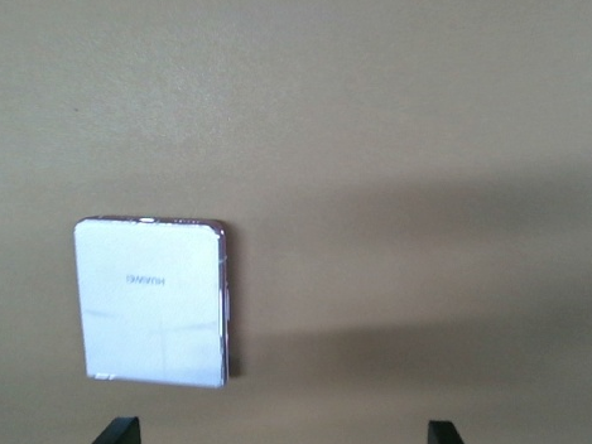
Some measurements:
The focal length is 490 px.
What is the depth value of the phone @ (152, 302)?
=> 243 mm.
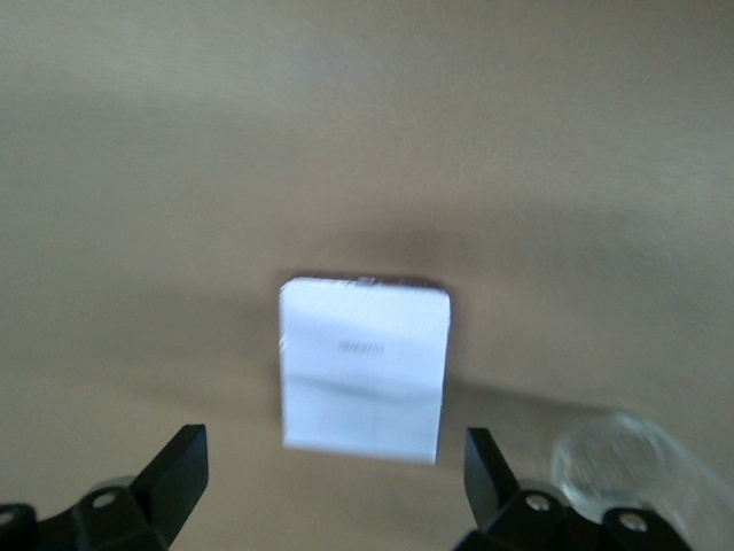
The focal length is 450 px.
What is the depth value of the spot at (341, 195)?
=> 195 mm.
